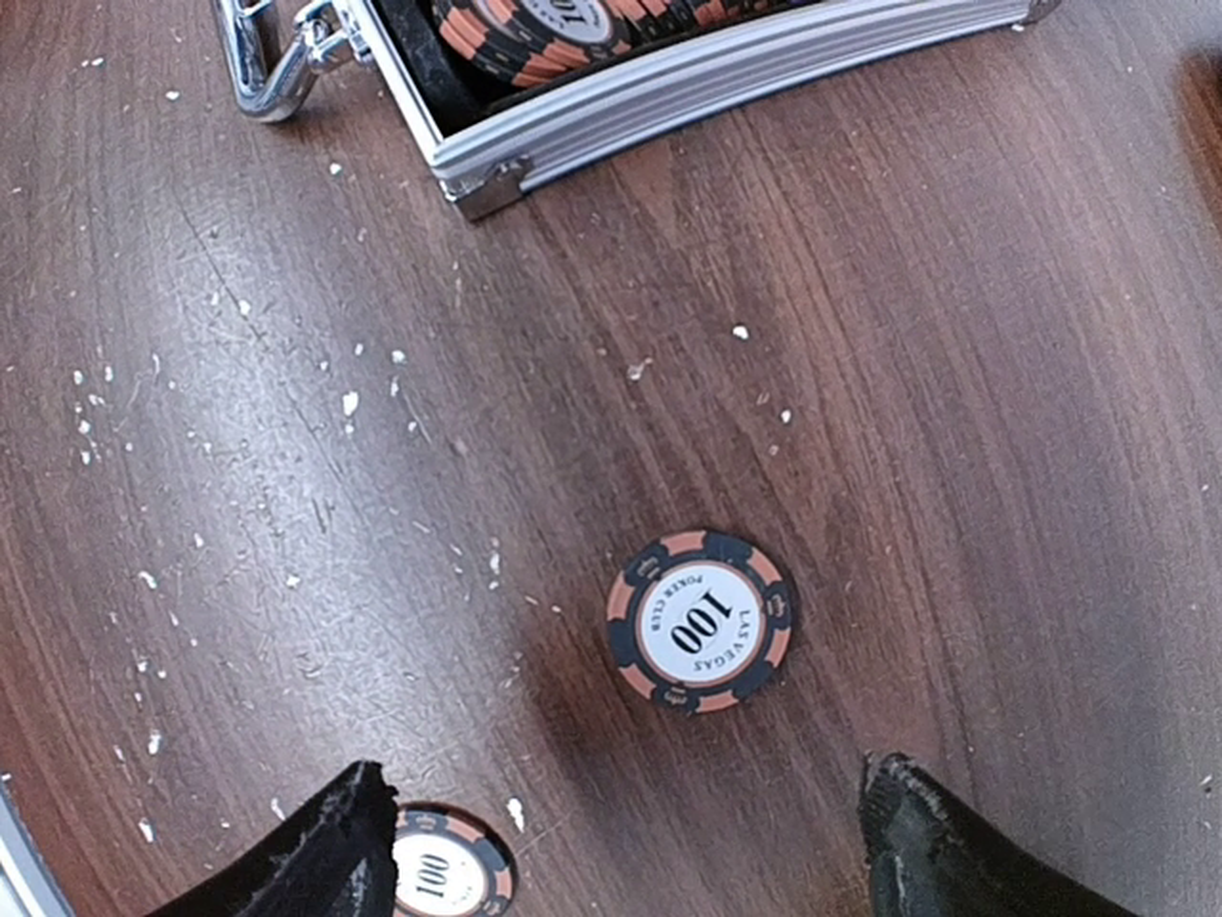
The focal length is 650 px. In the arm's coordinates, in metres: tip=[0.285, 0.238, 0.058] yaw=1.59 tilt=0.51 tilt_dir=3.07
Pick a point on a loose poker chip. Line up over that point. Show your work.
Loose poker chip: at (701, 619)
Where the gripper would land: (619, 714)
Gap right in the image ≈ 0.018 m
Gap up in the image ≈ 0.023 m
Image right, in the arm's axes = (cos(yaw), sin(yaw)) = (cos(1.59), sin(1.59)) = (-0.019, 1.000)
Image up, in the arm's axes = (-sin(yaw), cos(yaw)) = (-1.000, -0.019)
Move = gap right · image right + gap up · image up = 0.018 · (-0.019, 1.000) + 0.023 · (-1.000, -0.019) = (-0.023, 0.018) m
Target = tip + move = (0.285, 0.238) + (-0.023, 0.018) = (0.262, 0.256) m
Length of the move = √((-0.023)² + 0.018²) = 0.029 m
Lined up already (within 0.02 m)? 0.029 ≥ 0.02, so no
